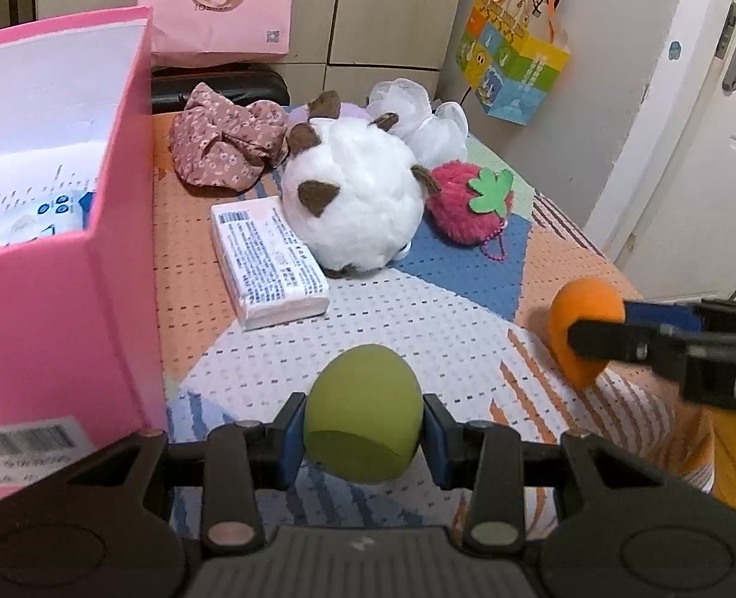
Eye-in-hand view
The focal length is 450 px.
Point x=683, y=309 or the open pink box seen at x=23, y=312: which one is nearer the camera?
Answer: the open pink box seen at x=23, y=312
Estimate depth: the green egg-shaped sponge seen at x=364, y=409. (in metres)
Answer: Approximately 0.126 metres.
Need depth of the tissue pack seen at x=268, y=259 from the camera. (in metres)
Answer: 0.204 metres or so.
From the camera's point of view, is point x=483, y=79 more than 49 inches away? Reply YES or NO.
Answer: NO.
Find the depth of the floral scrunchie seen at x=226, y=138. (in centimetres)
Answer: 27.5 centimetres.
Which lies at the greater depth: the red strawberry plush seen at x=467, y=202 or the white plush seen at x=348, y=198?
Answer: I'd go with the red strawberry plush.
